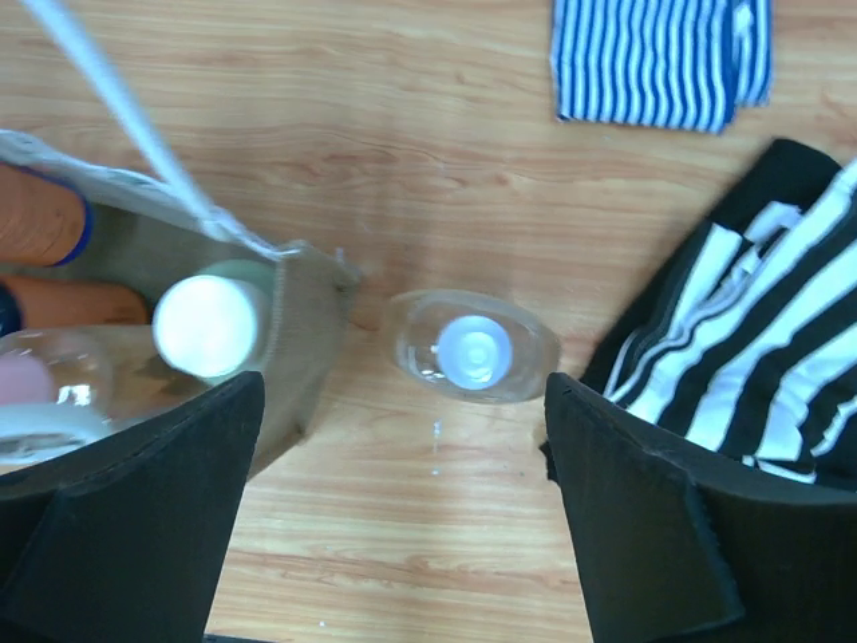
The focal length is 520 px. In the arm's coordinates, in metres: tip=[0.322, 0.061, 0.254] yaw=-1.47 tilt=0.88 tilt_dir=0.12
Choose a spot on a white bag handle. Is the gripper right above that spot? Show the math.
White bag handle: pixel (218, 224)
Going straight down, the gripper lands at: (414, 364)
Error right in the picture ≈ -0.094 m
Error up in the picture ≈ 0.066 m
Picture right, in the arm's axes = (cos(yaw), sin(yaw)) = (cos(-1.47), sin(-1.47)) = (0.101, -0.995)
Picture up, in the arm's axes = (-sin(yaw), cos(yaw)) = (0.995, 0.101)
Move = error right × picture right + error up × picture up = -0.094 × (0.101, -0.995) + 0.066 × (0.995, 0.101) = (0.056, 0.100) m
New position = tip + move = (0.322, 0.061) + (0.056, 0.100) = (0.378, 0.161) m
Length of the move = √(0.056² + 0.100²) = 0.115 m
Lined up (within 0.02 m)? 0.115 ≥ 0.02, so no
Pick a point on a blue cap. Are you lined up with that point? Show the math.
Blue cap: pixel (474, 347)
Going straight down, the gripper lands at: (414, 364)
Error right in the picture ≈ 0.025 m
Error up in the picture ≈ 0.009 m
Picture right, in the arm's axes = (cos(yaw), sin(yaw)) = (cos(-1.47), sin(-1.47)) = (0.101, -0.995)
Picture up, in the arm's axes = (-sin(yaw), cos(yaw)) = (0.995, 0.101)
Move = error right × picture right + error up × picture up = 0.025 × (0.101, -0.995) + 0.009 × (0.995, 0.101) = (0.011, -0.024) m
New position = tip + move = (0.322, 0.061) + (0.011, -0.024) = (0.333, 0.037) m
Length of the move = √(0.011² + (-0.024)²) = 0.026 m
Lined up (within 0.02 m)? 0.026 ≥ 0.02, so no
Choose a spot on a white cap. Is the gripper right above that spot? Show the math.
White cap: pixel (209, 322)
Going straight down, the gripper lands at: (414, 364)
Error right in the picture ≈ -0.095 m
Error up in the picture ≈ 0.020 m
Picture right, in the arm's axes = (cos(yaw), sin(yaw)) = (cos(-1.47), sin(-1.47)) = (0.101, -0.995)
Picture up, in the arm's axes = (-sin(yaw), cos(yaw)) = (0.995, 0.101)
Move = error right × picture right + error up × picture up = -0.095 × (0.101, -0.995) + 0.020 × (0.995, 0.101) = (0.010, 0.097) m
New position = tip + move = (0.322, 0.061) + (0.010, 0.097) = (0.332, 0.158) m
Length of the move = √(0.010² + 0.097²) = 0.098 m
Lined up (within 0.02 m)? 0.098 ≥ 0.02, so no
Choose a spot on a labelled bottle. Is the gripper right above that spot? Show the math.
Labelled bottle: pixel (46, 217)
Going straight down, the gripper lands at: (414, 364)
Error right in the picture ≈ -0.202 m
Error up in the picture ≈ 0.076 m
Picture right, in the arm's axes = (cos(yaw), sin(yaw)) = (cos(-1.47), sin(-1.47)) = (0.101, -0.995)
Picture up, in the arm's axes = (-sin(yaw), cos(yaw)) = (0.995, 0.101)
Move = error right × picture right + error up × picture up = -0.202 × (0.101, -0.995) + 0.076 × (0.995, 0.101) = (0.055, 0.209) m
New position = tip + move = (0.322, 0.061) + (0.055, 0.209) = (0.377, 0.270) m
Length of the move = √(0.055² + 0.209²) = 0.216 m
Lined up (within 0.02 m)? 0.216 ≥ 0.02, so no
